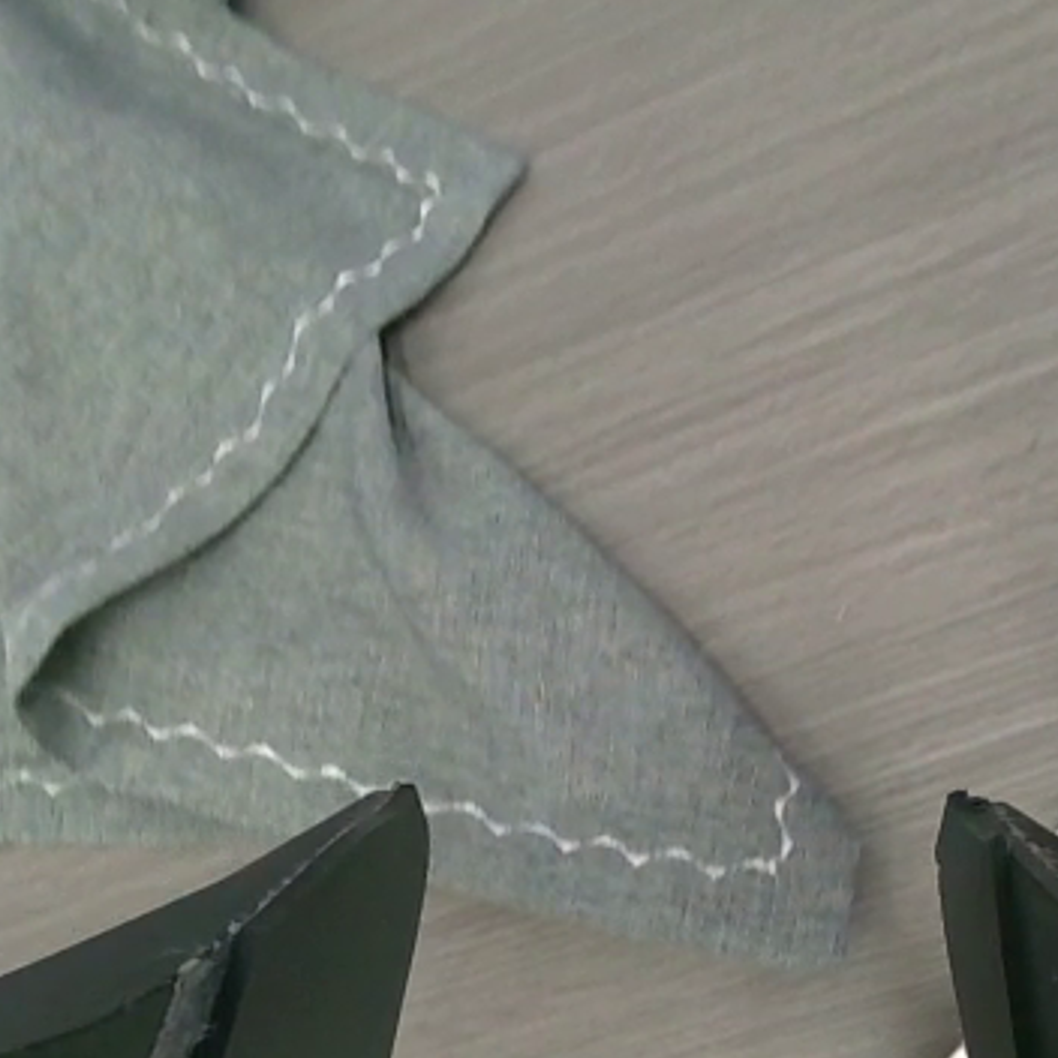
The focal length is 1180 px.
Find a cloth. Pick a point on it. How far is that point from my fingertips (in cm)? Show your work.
Where the fingertips would meet: pixel (682, 832), depth: about 14.9 cm
Cloth: pixel (115, 548), depth: about 36.6 cm
Ahead = object depth - fingertip depth = 36.6 - 14.9 = 21.7 cm
Right of the fingertips: about -18.2 cm
Down from the fingertips: about -6.2 cm
Total distance = sqrt(ahead^2 + right^2 + down^2) = sqrt(21.7^2 + (-18.2)^2 + (-6.2)^2) = 29.0 cm
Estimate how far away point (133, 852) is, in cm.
35.2
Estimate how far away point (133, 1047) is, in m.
0.076
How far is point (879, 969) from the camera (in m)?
0.289
